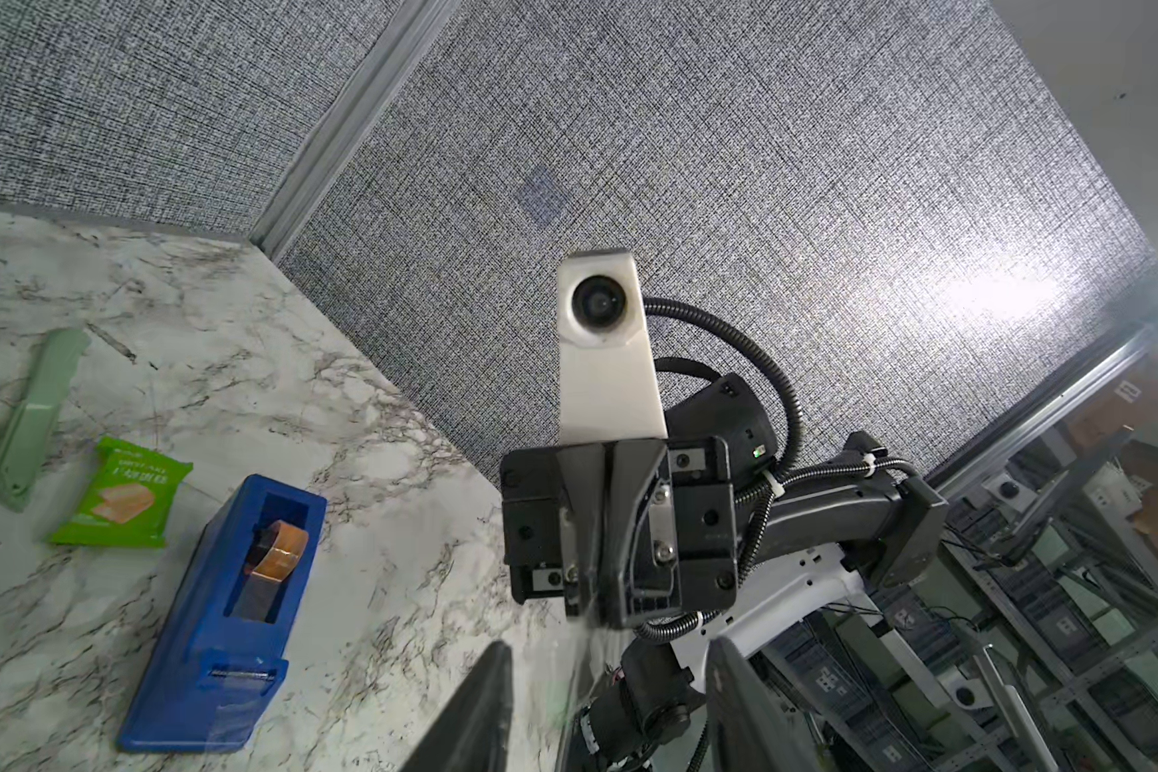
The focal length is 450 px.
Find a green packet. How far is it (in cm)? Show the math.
Position in the image: (121, 516)
Edges: (105, 545), (140, 447)
Size in the image = √((140 − 105)² + (545 − 447)²) = 104 px
Physical size ≈ 6.9 cm
Distance from the camera = focal length × physical size ÷ size in the image = 450 × 6.9 ÷ 104 = 29.9 cm
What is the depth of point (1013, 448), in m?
0.685
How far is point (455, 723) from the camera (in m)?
0.066
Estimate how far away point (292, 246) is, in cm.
69.4
